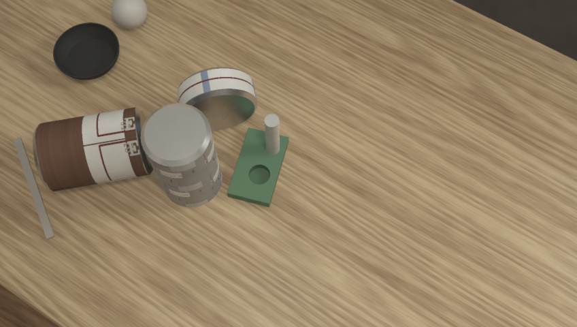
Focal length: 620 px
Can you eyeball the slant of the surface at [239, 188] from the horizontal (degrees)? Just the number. 0
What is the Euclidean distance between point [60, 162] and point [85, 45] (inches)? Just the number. 7.5
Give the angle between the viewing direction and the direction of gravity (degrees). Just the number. 23
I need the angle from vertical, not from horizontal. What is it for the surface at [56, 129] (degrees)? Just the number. 71
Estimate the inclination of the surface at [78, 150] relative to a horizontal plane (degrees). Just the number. 25
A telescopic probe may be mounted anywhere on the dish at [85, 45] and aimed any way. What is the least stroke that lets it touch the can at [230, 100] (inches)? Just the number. 3.9
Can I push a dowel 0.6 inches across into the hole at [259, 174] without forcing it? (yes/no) Yes.
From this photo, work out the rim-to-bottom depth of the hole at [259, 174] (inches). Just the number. 0.4
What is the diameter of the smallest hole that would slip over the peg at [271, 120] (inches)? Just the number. 0.6
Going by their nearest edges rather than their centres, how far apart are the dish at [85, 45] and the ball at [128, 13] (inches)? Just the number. 0.5
